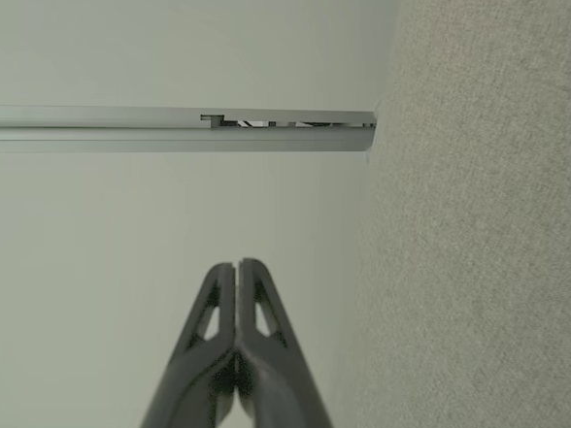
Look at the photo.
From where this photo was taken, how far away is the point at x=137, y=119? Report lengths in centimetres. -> The point at x=137, y=119 sits about 69.3 centimetres away.
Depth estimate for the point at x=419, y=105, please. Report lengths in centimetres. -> The point at x=419, y=105 sits about 33.2 centimetres away.
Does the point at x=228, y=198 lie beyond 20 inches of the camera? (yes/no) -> yes
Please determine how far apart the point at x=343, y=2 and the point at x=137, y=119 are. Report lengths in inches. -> About 13.0 inches, straight-line.
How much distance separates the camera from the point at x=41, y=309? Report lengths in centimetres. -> Roughly 80.2 centimetres from the viewpoint.
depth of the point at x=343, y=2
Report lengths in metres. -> 0.668 metres from the camera.
